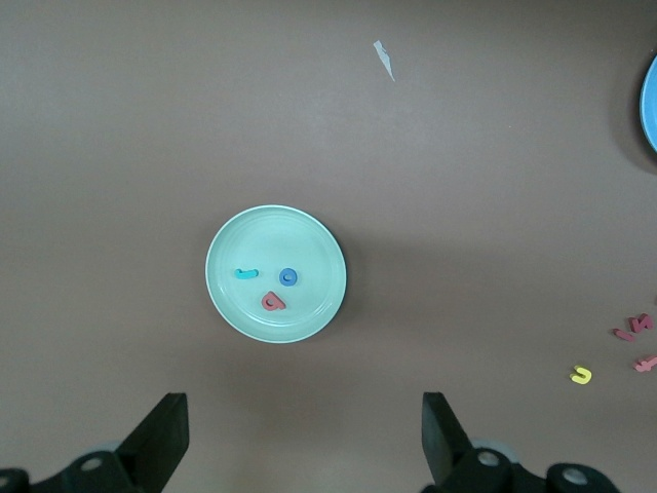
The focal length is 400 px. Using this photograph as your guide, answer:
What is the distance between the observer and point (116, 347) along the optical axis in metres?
0.616

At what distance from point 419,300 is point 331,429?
0.814ft

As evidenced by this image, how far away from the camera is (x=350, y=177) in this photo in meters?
0.541

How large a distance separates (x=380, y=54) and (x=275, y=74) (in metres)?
0.138

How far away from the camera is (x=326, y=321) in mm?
556

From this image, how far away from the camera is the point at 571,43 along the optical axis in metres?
0.488

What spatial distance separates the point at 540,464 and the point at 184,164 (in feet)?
2.266

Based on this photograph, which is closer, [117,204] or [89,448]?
[117,204]

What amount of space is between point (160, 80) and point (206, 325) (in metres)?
0.350

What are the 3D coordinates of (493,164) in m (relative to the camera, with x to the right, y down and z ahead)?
(0.214, -0.114, 0.524)

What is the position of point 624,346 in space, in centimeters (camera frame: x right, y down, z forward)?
(41.5, 13.5, 55.8)

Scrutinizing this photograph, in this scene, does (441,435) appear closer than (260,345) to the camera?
Yes

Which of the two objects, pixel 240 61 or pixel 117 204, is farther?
pixel 117 204

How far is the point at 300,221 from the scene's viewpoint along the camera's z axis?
1.799ft

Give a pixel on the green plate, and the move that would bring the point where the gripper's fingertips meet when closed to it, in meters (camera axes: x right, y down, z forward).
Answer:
[308, 241], offset (-0.022, -0.075, 0.393)

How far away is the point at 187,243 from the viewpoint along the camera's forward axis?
1.888ft

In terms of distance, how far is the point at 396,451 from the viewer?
616 millimetres

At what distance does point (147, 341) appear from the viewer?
61.1cm
